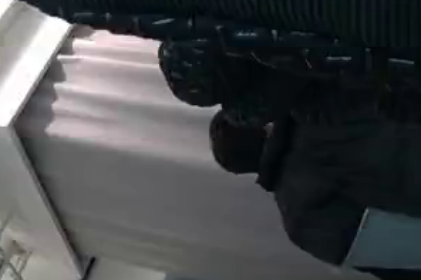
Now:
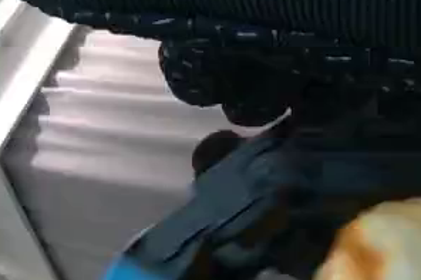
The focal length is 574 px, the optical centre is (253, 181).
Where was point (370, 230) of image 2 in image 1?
moved
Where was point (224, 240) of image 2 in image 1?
moved
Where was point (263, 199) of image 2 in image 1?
moved
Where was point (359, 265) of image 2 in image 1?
moved
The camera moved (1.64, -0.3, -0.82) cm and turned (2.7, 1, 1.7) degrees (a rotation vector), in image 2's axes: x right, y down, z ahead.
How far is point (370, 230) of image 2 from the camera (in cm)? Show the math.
Match in image 1: it moved, so can't triangulate
Depth by eye ≈ 15.4 cm
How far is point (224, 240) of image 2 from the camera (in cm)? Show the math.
Match in image 1: it moved, so can't triangulate
Depth by eye ≈ 17.6 cm
